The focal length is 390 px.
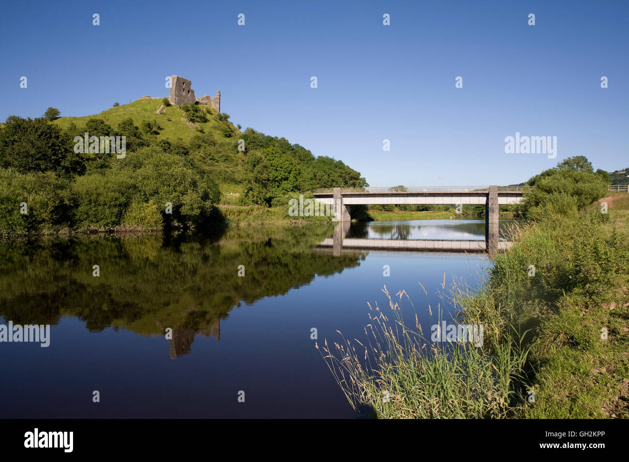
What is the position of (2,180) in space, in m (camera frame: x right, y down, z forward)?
(-31.78, -5.15, 39.62)

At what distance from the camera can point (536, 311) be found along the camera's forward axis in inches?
407

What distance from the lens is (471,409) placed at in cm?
654

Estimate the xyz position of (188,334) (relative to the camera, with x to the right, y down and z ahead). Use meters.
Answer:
(-3.92, 3.24, 12.15)

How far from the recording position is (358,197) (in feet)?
250

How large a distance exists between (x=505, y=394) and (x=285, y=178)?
244 ft

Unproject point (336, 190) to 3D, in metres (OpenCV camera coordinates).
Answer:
(4.22, -7.91, 76.12)

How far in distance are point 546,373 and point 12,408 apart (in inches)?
398

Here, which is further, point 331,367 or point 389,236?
point 389,236

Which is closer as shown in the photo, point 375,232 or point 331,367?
point 331,367

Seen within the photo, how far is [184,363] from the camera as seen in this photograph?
992 cm

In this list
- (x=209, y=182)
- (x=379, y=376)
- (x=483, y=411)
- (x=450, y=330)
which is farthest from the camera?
(x=209, y=182)

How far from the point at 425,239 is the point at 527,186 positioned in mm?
20308

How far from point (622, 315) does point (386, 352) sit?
17.0 feet

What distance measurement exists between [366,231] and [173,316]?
50.4 m

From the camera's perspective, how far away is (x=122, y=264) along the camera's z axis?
25.1 metres

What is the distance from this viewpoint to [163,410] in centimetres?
755

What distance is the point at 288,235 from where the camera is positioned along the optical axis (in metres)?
50.4

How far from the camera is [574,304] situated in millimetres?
8938

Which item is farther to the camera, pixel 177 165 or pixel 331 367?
pixel 177 165

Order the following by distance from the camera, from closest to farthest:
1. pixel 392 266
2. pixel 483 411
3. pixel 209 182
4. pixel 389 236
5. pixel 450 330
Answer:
1. pixel 483 411
2. pixel 450 330
3. pixel 392 266
4. pixel 389 236
5. pixel 209 182

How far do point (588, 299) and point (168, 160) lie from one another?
175 feet

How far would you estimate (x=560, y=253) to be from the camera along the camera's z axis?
1340cm
